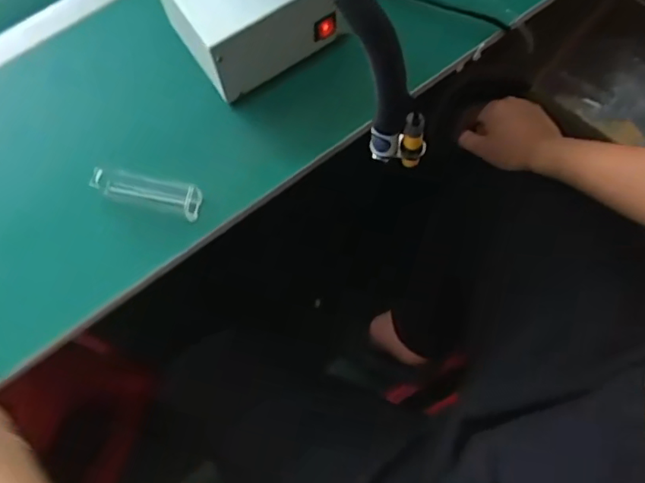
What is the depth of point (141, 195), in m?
0.529
